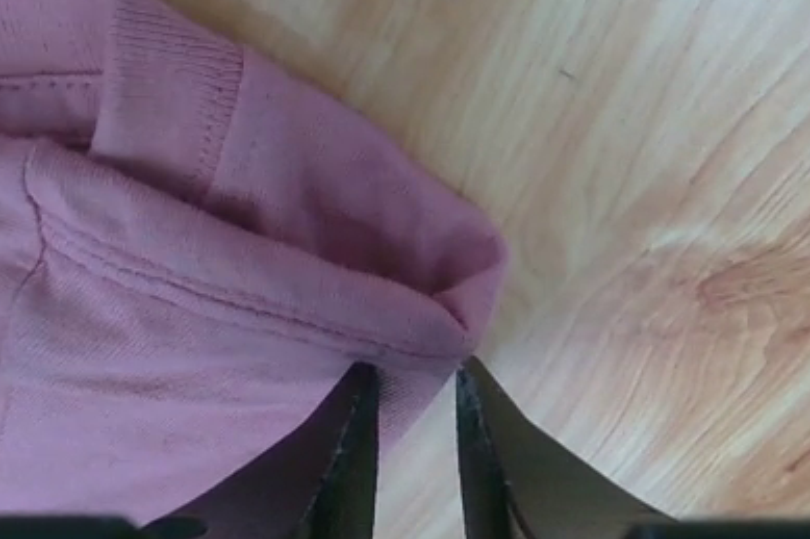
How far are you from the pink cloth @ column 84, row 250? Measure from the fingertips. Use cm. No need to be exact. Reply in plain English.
About 6 cm from the pink cloth @ column 84, row 250.
